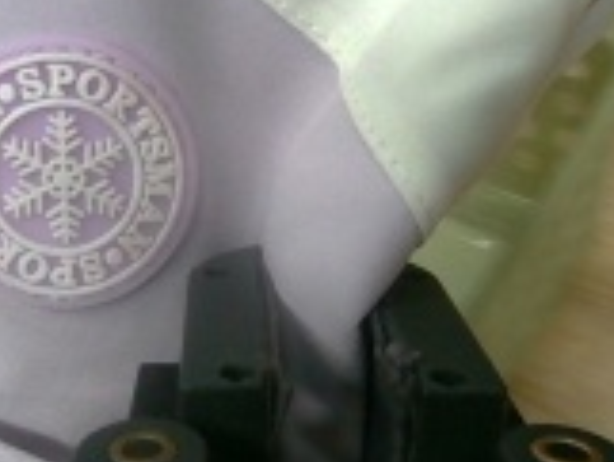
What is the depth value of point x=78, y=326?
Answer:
9.4 centimetres
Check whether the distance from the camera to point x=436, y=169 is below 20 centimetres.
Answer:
Yes
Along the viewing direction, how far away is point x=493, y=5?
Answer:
8.9 centimetres
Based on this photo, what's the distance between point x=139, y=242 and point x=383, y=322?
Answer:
2.9 centimetres
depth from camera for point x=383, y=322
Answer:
9.2 centimetres
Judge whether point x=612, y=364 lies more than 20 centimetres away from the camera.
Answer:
Yes
